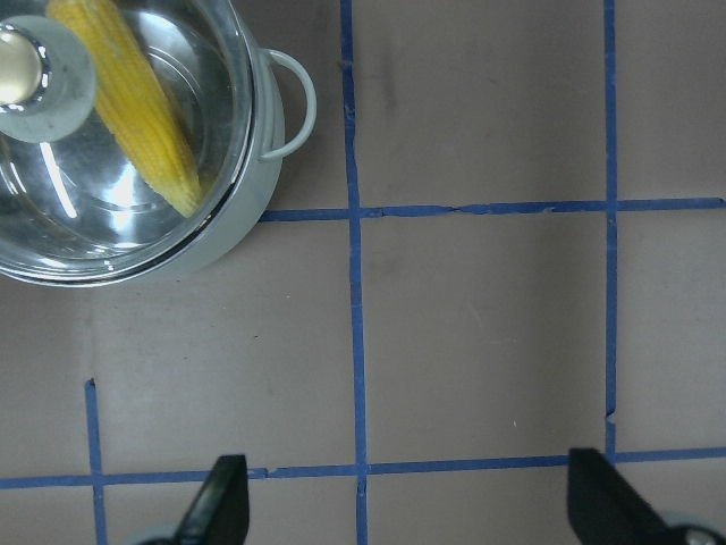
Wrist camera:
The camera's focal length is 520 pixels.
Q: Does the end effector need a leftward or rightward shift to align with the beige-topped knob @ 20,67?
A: left
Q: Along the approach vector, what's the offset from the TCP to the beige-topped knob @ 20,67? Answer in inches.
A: 5.0 in
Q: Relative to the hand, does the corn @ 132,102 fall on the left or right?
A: left
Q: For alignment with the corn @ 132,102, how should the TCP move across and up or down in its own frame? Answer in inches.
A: left 7.1 in and up 6.3 in
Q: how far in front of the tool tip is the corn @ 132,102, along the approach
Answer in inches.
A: 9.1 in
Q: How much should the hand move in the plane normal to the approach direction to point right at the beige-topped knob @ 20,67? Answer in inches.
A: left 7.6 in and up 6.1 in
